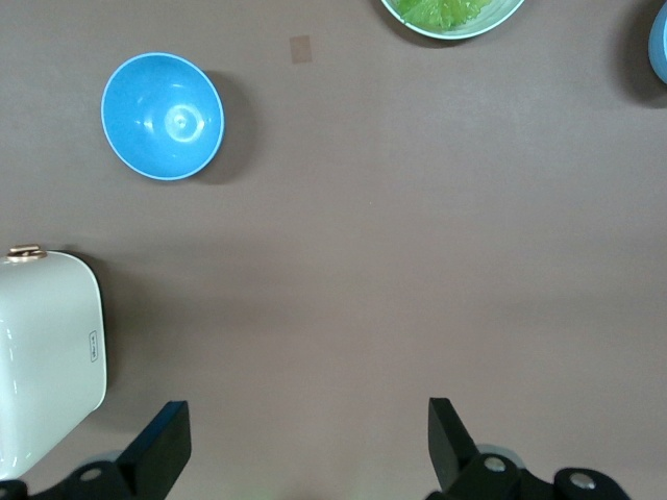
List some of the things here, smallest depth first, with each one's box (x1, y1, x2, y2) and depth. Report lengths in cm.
1. white toaster: [0, 245, 106, 480], 44.6 cm
2. blue bowl: [101, 53, 225, 180], 47.5 cm

